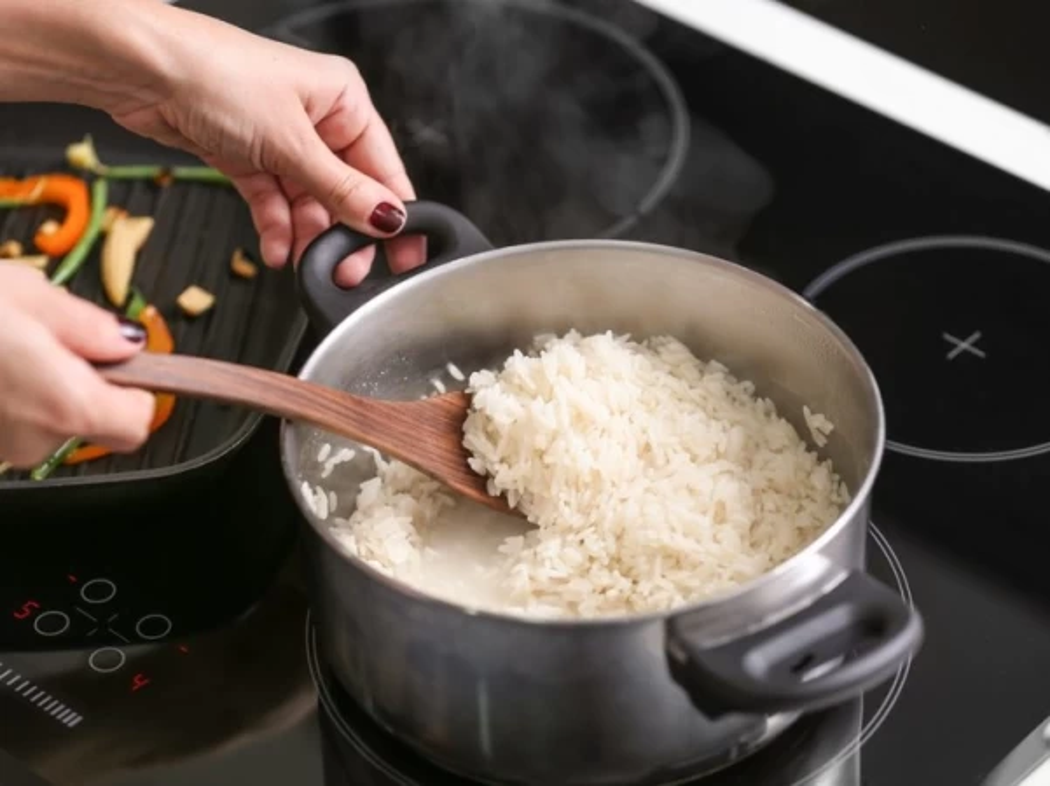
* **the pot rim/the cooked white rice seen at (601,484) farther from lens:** The cooked white rice.
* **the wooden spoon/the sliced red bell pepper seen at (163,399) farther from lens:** The sliced red bell pepper.
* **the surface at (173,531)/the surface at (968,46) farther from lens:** The surface at (968,46).
